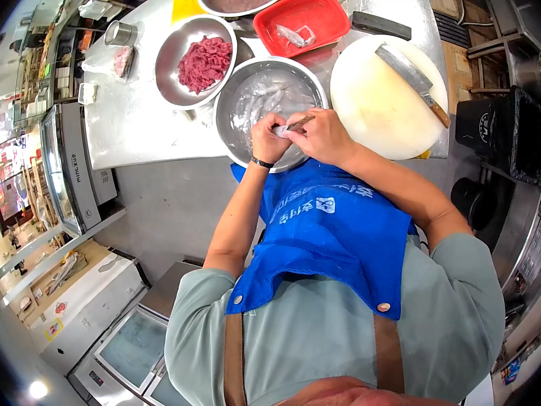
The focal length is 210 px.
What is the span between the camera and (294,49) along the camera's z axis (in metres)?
0.481

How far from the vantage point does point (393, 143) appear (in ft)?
1.596

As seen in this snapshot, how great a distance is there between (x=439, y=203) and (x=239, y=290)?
1.185ft

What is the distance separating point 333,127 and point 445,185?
1328mm

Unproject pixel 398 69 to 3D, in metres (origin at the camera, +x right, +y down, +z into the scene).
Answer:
(0.350, -0.357, 0.395)

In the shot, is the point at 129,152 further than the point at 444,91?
Yes

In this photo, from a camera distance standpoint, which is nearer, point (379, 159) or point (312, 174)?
point (379, 159)

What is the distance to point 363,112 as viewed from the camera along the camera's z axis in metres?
0.488

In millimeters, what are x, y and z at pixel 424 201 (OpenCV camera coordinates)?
(265, 2, 285)

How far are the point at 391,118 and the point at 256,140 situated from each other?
1.231ft

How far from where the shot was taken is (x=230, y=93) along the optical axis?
22.32 inches

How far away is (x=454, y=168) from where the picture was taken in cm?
103.5

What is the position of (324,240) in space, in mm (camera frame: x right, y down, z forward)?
(73, 52, 275)

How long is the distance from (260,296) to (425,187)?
1.040 feet

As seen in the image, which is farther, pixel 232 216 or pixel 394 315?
pixel 232 216

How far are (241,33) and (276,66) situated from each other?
0.226 m

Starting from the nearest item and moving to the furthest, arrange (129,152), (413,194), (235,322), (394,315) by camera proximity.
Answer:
(394,315) → (235,322) → (413,194) → (129,152)

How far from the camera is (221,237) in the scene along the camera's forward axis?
45.9 cm

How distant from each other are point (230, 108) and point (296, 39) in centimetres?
29.9

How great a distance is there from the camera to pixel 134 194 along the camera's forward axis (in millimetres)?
1942

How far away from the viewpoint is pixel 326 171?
435 mm

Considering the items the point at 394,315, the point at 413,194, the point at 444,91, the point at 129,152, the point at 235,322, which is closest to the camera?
the point at 394,315

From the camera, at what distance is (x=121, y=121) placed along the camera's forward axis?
2.498ft
